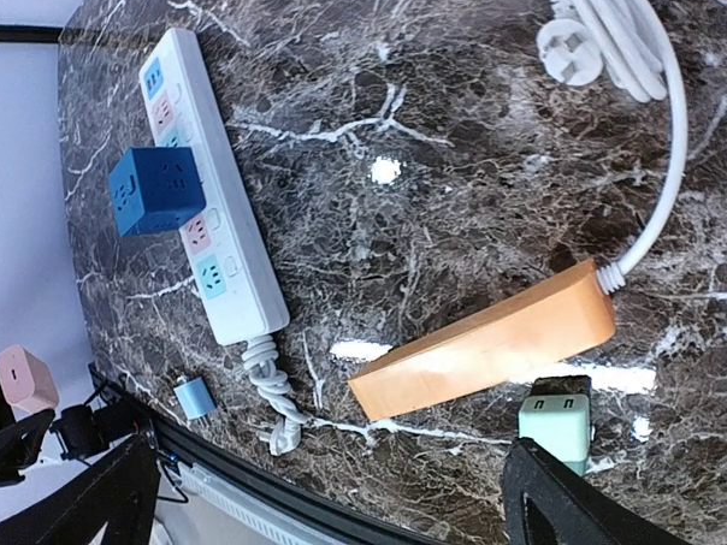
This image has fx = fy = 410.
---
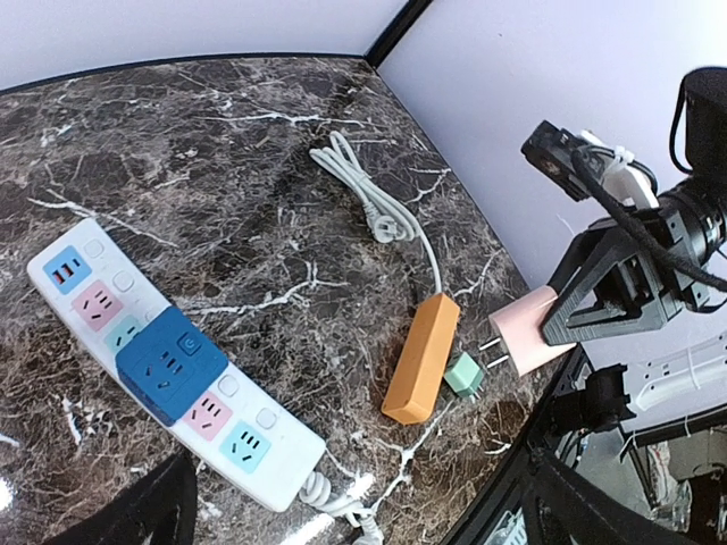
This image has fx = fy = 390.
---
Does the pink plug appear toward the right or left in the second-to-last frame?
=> Left
